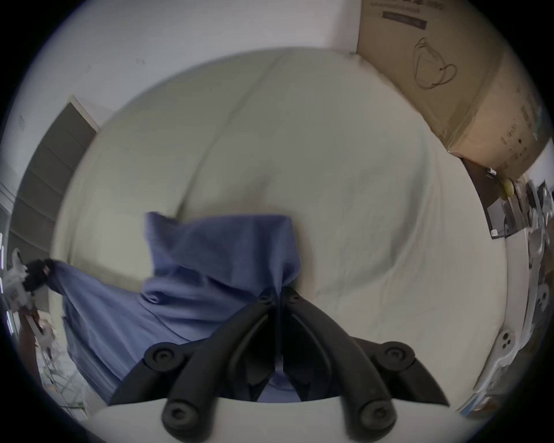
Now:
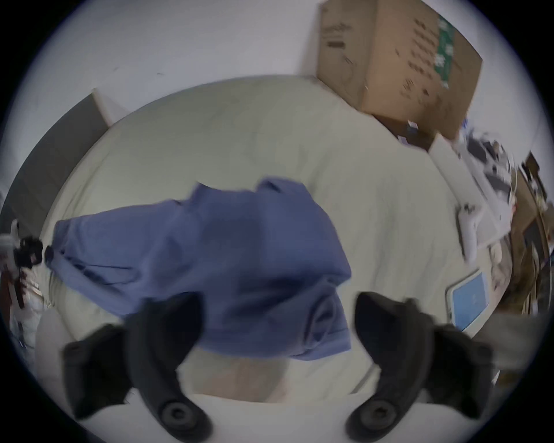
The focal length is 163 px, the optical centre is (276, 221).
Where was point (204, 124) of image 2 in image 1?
[173, 217]
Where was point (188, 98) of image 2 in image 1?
[166, 102]
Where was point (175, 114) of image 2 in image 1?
[140, 151]
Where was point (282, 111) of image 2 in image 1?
[342, 171]
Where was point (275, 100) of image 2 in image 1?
[316, 118]
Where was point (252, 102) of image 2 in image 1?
[268, 126]
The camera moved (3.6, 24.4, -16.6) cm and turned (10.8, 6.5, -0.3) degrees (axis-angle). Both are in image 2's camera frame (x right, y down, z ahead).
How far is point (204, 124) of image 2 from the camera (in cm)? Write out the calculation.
In image 1: (173, 217)
Lens distortion: too large to triangulate
Depth ≈ 30.8 cm
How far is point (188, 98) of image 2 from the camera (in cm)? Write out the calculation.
In image 1: (166, 102)
Lens distortion: too large to triangulate
Depth ≈ 48.2 cm
